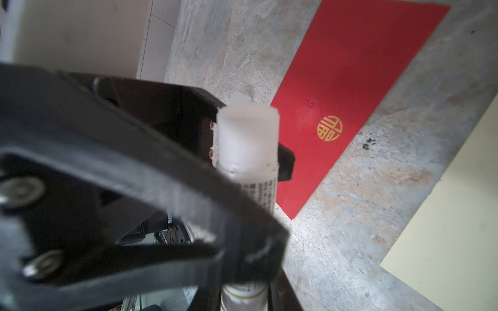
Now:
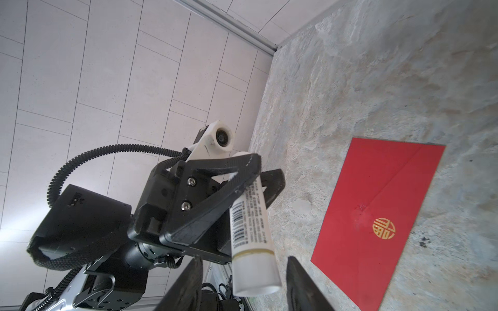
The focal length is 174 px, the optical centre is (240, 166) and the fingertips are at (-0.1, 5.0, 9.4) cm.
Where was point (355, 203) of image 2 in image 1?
[305, 98]
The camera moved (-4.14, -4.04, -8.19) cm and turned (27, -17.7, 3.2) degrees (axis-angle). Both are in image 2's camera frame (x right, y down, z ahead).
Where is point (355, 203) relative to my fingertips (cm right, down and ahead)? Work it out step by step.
In image 1: (305, 98)
Lens distortion: small, but non-square pixels can throw off triangulation
Depth ~ 27.2 cm
Right of the camera ~ 18.1 cm
Down from the camera ~ 5.4 cm
From the fingertips = (right, down, depth) - fingertips = (18.1, 5.4, 27.2) - (-0.1, 5.0, 9.4) = (18.2, 0.4, 17.8) cm
If I closed now, would that point be between the fingertips? no
